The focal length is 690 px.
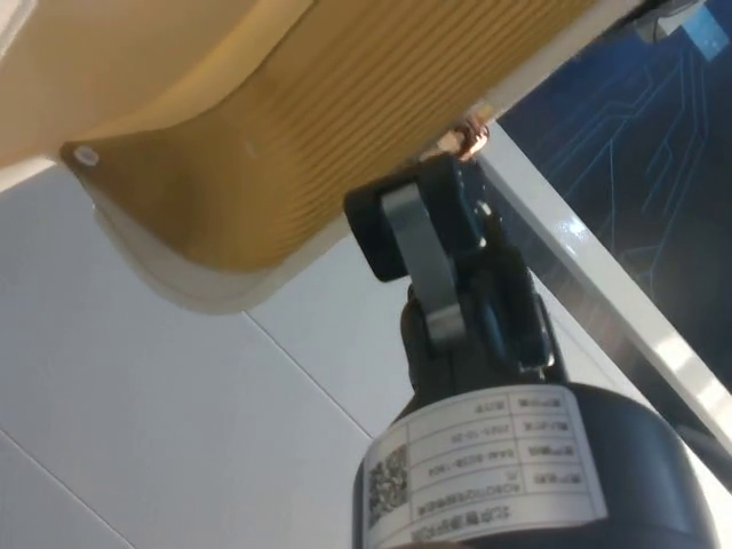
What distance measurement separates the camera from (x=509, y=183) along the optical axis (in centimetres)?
187.9

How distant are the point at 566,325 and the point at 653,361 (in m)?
0.818

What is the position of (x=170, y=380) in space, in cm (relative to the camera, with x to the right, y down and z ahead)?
(-34.2, 16.2, 121.0)

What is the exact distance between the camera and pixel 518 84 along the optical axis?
29.0 cm

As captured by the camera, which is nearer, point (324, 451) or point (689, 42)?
point (324, 451)

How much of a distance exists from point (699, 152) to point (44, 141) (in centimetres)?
264.0

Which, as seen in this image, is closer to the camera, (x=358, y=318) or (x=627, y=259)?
(x=358, y=318)

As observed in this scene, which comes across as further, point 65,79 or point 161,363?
point 161,363

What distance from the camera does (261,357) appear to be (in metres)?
1.233

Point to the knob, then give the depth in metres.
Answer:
(467, 138), 0.294 metres

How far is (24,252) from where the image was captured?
45.18 inches

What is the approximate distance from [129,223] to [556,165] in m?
2.219

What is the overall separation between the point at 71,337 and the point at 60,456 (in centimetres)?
20.3

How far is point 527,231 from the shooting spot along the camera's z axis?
202.3 centimetres

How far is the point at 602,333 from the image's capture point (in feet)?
7.022

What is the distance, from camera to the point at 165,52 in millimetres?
421

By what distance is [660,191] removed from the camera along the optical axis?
8.333 ft

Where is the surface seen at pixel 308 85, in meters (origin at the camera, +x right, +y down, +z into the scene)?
(-0.034, -0.113, 0.392)
